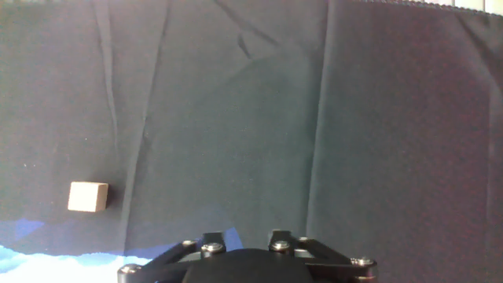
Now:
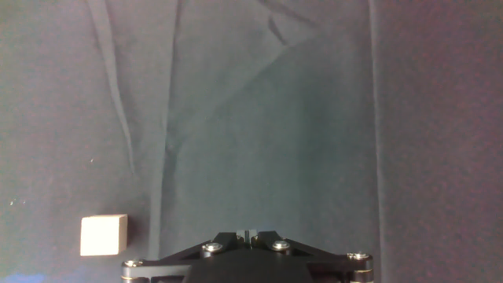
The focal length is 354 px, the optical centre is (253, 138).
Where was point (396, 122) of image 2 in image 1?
[336, 132]
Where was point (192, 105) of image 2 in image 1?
[168, 102]
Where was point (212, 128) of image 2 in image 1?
[182, 122]
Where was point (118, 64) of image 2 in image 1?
[113, 64]
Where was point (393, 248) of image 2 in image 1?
[318, 236]
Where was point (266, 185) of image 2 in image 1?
[220, 173]
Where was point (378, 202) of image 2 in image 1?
[311, 197]
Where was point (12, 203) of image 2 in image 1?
[25, 165]
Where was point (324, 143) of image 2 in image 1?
[272, 144]
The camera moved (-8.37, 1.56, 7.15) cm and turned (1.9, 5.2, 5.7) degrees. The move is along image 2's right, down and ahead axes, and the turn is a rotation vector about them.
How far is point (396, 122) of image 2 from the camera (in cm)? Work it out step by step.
In image 1: (336, 132)
Lens distortion: small
With the camera's turn undone = (336, 132) rotated by (-1.9, -5.2, -5.7) degrees = (302, 137)
Disparity in x = 302 - 396 = -94 px
Pixels from centre = 302 - 253 = 49 px
Depth = (focal length · move right - pixels from centre · move ahead) / disparity = (354 · (-8.37) - 49 · 7.15) / (-94) = (-2962.98 - 350.35) / (-94) = -3313.33 / (-94) = 35.2 cm
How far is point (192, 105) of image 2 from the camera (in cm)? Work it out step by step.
In image 1: (168, 102)
Lens distortion: small
With the camera's turn undone = (168, 102) rotated by (-1.9, -5.2, -5.7) degrees = (131, 123)
Disparity in x = 131 - 192 = -61 px
Pixels from centre = 131 - 253 = -122 px
Depth = (focal length · move right - pixels from centre · move ahead) / disparity = (354 · (-8.37) - (-122) · 7.15) / (-61) = (-2962.98 - (-872.3)) / (-61) = -2090.68 / (-61) = 34.3 cm
